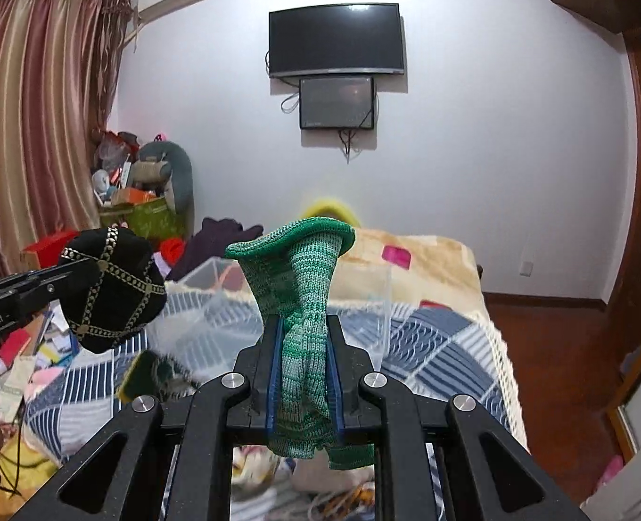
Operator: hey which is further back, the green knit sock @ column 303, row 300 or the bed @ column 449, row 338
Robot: the bed
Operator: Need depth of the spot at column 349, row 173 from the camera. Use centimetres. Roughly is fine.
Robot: 154cm
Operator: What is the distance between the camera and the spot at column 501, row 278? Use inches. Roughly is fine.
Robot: 62in
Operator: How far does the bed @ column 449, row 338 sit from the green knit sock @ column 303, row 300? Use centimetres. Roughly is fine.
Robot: 25cm
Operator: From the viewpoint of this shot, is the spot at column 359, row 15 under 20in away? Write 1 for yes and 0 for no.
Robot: 0
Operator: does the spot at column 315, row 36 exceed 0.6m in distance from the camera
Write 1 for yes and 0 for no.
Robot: 1
